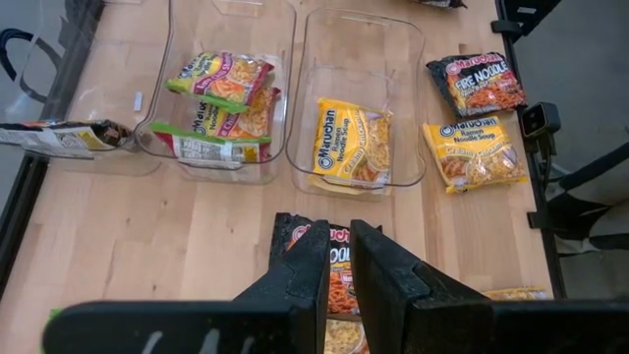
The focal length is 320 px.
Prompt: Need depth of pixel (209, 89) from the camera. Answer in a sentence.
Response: Pixel (209, 89) sits 16.3 inches from the camera.

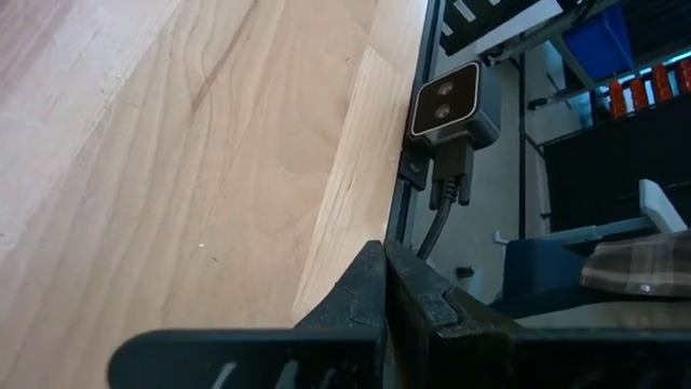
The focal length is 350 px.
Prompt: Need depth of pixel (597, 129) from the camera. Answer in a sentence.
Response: Pixel (597, 129) sits 82.5 inches from the camera.

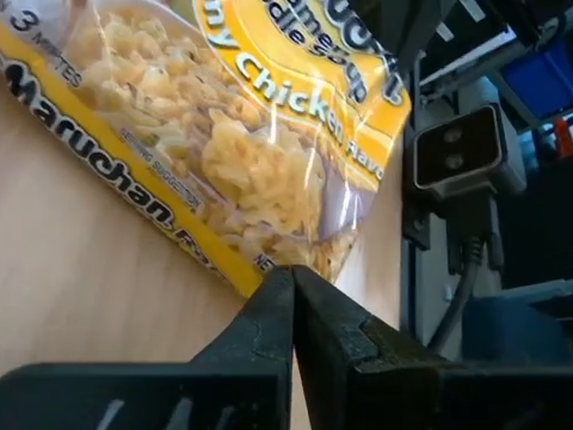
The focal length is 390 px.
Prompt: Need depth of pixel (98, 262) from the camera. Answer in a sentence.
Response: Pixel (98, 262) sits 3.9 inches from the camera.

